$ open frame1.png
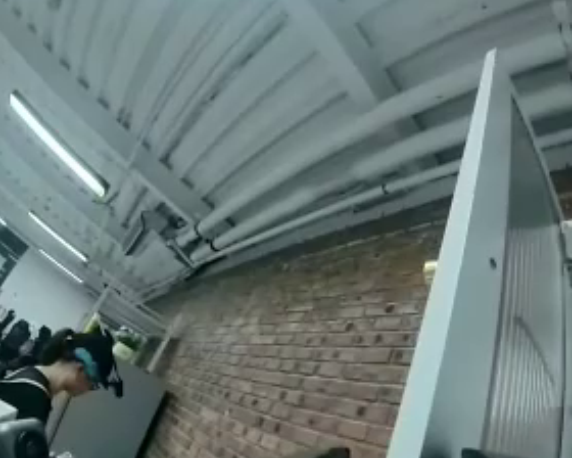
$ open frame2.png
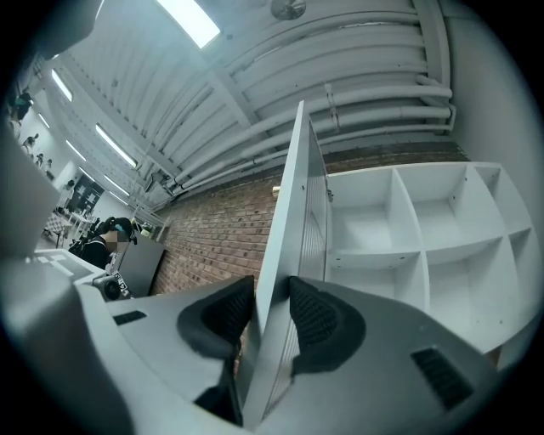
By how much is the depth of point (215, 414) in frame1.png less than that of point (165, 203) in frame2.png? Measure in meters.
1.47 metres.
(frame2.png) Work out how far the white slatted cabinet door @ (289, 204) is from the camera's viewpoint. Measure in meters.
Around 0.12 metres.
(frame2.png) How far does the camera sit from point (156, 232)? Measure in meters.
Around 1.84 metres.
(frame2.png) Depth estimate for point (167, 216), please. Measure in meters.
Around 2.38 metres.
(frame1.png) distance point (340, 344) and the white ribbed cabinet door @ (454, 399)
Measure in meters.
Around 0.96 metres.
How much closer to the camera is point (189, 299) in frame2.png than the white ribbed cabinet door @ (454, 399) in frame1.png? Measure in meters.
0.03 metres.
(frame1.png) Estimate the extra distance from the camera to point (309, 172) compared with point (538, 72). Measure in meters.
Around 0.88 metres.
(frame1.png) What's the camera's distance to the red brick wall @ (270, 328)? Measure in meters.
Around 1.41 metres.
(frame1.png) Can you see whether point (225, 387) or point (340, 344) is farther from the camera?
Point (225, 387).
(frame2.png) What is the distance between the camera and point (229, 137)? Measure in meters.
Around 1.38 metres.
